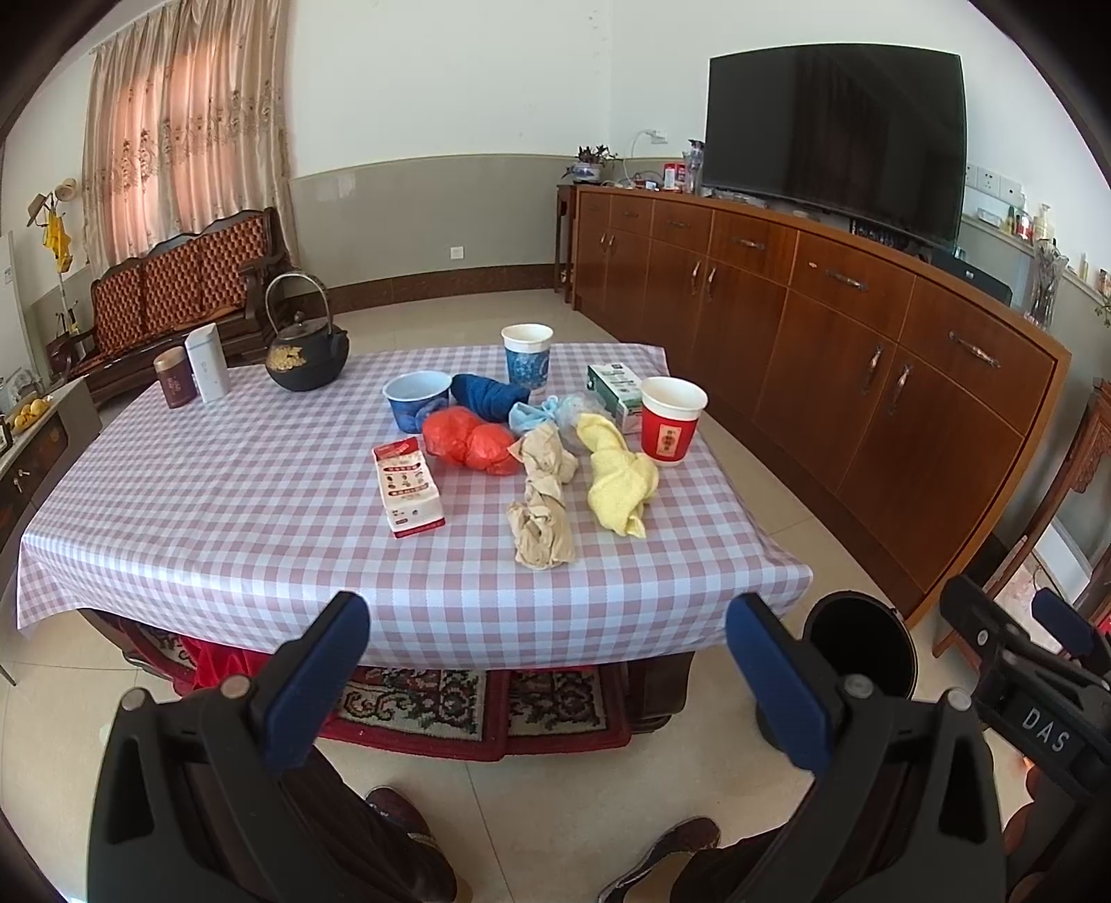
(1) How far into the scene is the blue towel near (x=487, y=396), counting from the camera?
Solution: I'd estimate 19.5 inches.
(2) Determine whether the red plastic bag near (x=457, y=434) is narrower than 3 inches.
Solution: Yes.
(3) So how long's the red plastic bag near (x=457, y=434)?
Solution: 3.6 inches or so.
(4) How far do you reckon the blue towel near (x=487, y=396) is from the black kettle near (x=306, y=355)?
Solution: Around 12.2 inches.
